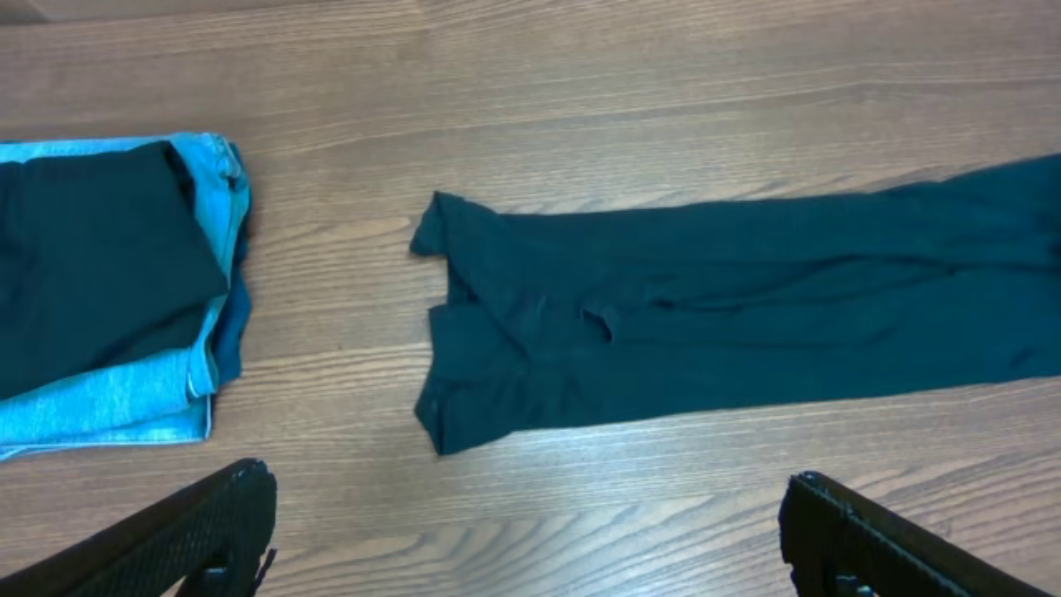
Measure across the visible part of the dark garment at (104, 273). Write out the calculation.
Actual span ≈ 15.2 cm
Edge pixels: (89, 157), (116, 364)
Span in the image = sqrt((116 - 89)^2 + (364 - 157)^2) = 209 px
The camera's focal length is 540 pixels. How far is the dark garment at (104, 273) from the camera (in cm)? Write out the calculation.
Distance from the camera = focal length * actual span / span in the image = 540 * 15.2 / 209 = 39.3 cm
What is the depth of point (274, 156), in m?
0.527
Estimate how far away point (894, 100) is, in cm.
56.3
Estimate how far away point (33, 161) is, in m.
0.393
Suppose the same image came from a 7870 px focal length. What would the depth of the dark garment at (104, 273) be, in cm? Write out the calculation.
Distance from the camera = focal length * actual span / span in the image = 7870 * 15.2 / 209 = 572.4 cm
